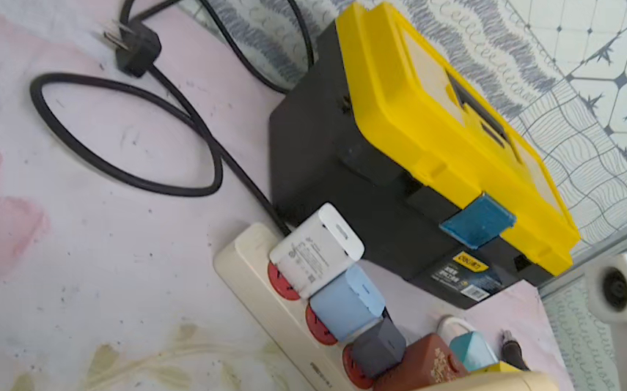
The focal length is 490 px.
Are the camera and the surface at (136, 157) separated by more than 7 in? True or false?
true
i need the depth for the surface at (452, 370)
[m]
About 0.376 m from the camera.
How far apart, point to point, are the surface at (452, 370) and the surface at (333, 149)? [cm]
Just about 19.5 cm.
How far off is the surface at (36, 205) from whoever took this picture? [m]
About 0.331 m.
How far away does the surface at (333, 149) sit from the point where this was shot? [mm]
The depth is 422 mm.
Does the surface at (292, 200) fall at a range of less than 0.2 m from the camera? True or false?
false
